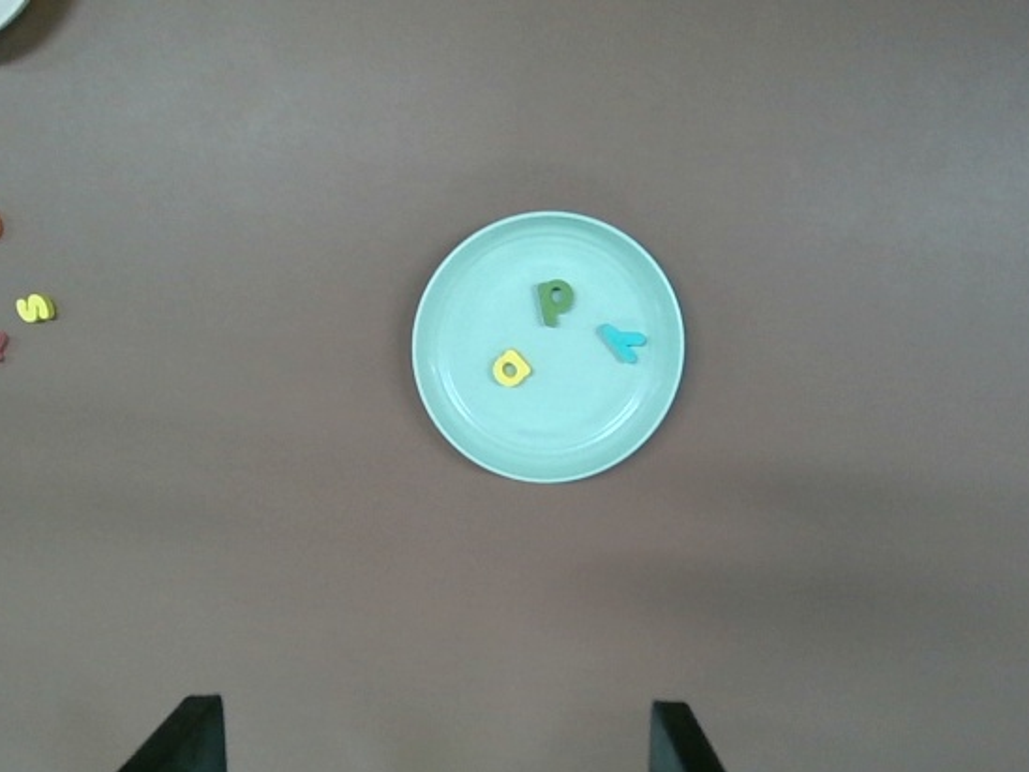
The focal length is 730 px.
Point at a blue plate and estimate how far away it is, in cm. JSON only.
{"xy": [548, 388], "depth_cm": 56.0}
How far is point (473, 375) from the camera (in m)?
0.559
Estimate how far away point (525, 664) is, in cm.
62.9
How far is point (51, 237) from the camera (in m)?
0.556
